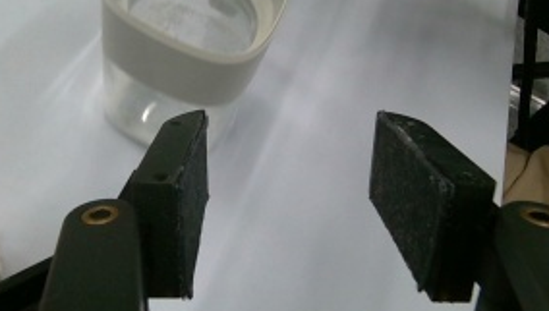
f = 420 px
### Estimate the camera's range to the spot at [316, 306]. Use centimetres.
About 23.7 cm.

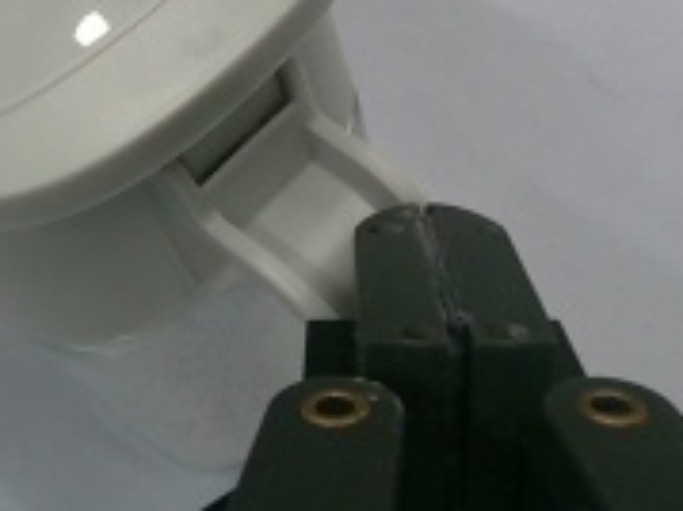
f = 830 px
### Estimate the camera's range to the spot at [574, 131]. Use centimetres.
About 20.8 cm.

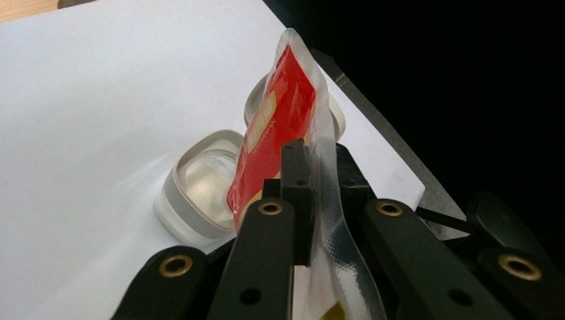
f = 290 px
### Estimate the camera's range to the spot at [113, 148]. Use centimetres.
About 28.7 cm.

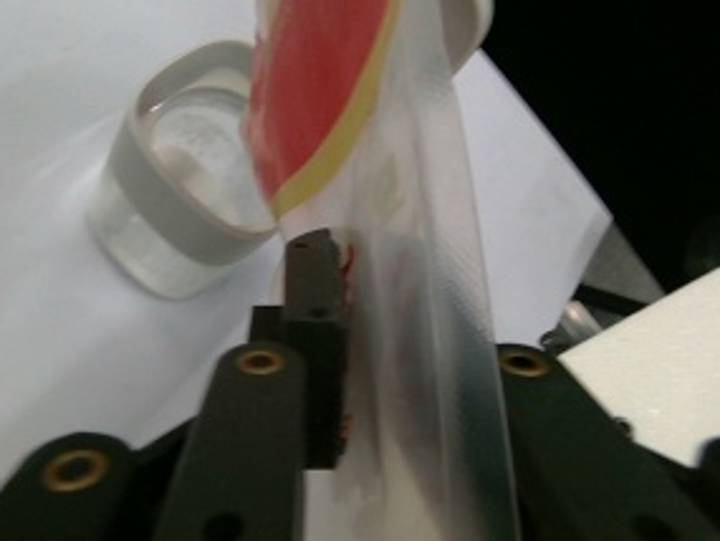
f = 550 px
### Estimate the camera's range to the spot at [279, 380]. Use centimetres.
About 7.0 cm.

